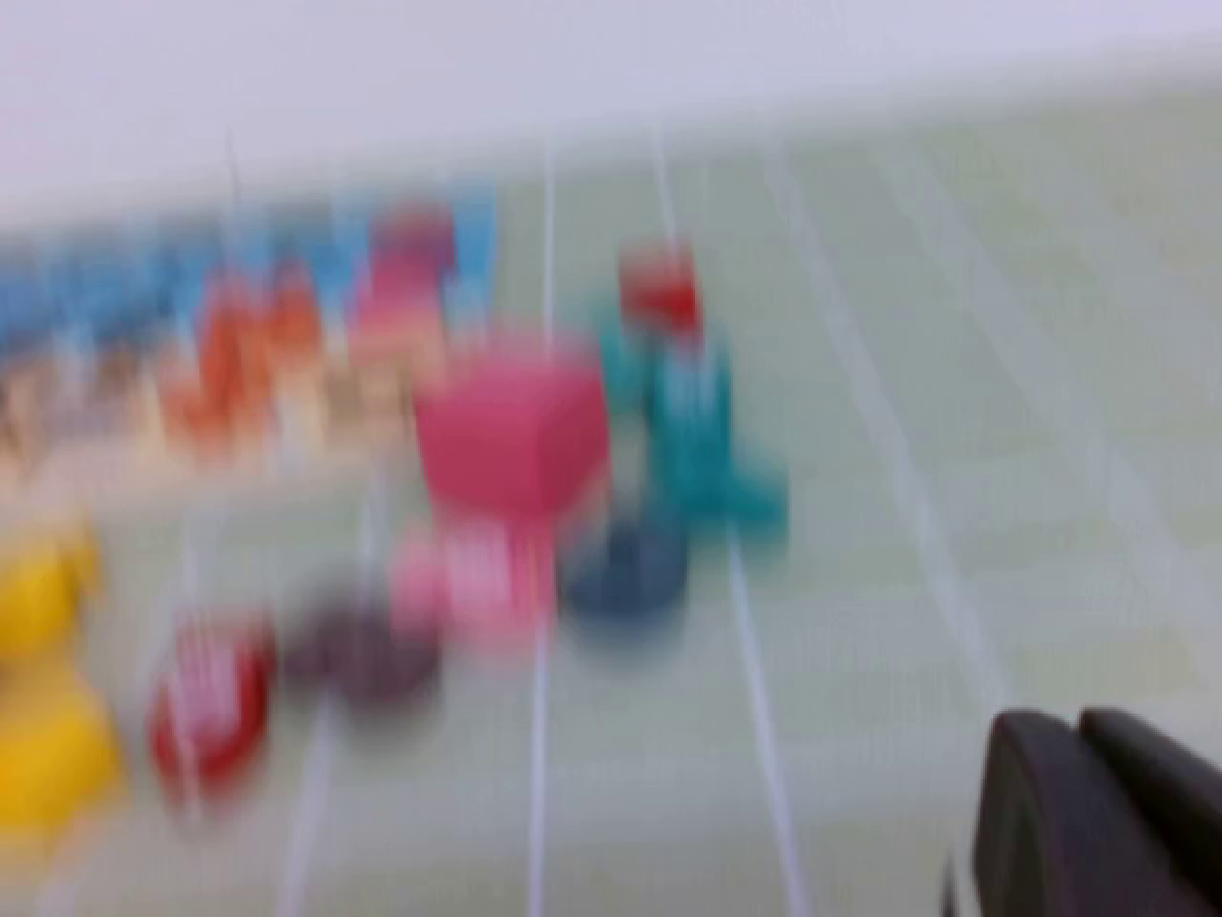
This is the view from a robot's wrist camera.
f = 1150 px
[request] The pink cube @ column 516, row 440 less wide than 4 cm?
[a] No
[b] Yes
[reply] a
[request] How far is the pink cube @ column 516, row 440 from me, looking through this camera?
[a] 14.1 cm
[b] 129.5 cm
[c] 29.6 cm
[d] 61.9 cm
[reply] c
